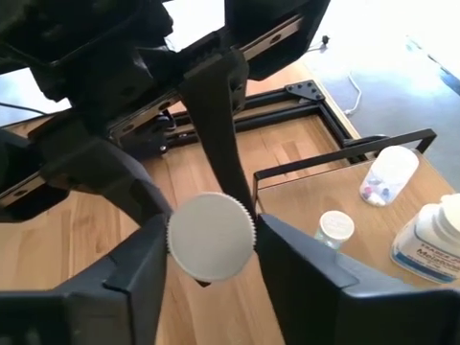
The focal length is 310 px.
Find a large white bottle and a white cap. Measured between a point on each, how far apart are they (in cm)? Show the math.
Large white bottle: at (450, 235), depth ≈ 22.1 cm
White cap: at (210, 238), depth ≈ 9.9 cm
Difference in the image plane ≈ 18.5 cm
Depth difference = 22.1 - 9.9 = 12.2 cm
Total distance = √(difference in the image plane² + depth difference²) = √(18.5² + 12.2²) = 22.2 cm
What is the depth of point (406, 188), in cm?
32.5
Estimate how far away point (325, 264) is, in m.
0.068
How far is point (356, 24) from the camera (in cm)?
211.4
